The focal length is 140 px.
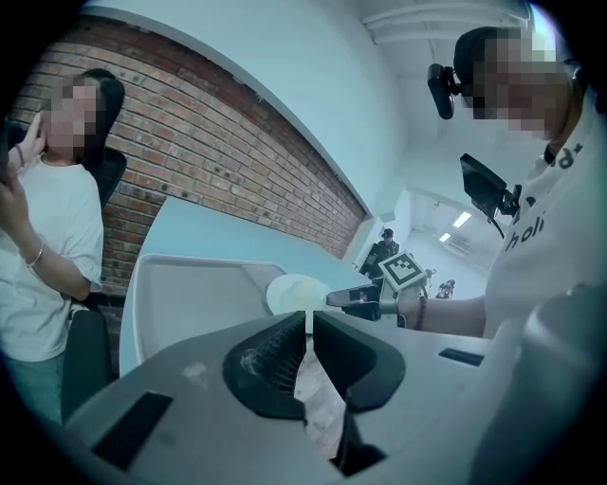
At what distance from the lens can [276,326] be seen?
0.081m

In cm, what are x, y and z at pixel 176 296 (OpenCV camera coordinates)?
(-17.8, 7.7, 15.4)

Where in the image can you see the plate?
(296, 291)

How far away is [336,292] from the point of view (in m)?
0.276

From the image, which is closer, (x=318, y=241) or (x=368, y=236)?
(x=318, y=241)

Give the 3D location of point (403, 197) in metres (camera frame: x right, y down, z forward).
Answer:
(1.593, -0.723, 1.974)

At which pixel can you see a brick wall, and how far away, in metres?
(218, 162), 0.628 metres

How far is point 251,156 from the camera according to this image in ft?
2.390

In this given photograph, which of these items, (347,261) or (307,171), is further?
(347,261)

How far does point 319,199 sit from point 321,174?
22.0 centimetres

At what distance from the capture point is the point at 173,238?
0.288 m

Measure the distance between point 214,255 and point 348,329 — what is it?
37.0 cm

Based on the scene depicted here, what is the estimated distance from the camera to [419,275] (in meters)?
0.196

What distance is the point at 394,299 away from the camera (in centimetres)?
19.5

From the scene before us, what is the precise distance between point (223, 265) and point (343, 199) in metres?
1.469

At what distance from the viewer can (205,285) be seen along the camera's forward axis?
0.208 m

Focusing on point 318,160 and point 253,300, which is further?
point 318,160

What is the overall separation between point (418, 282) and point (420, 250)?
6.011m

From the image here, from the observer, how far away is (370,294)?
0.775 feet
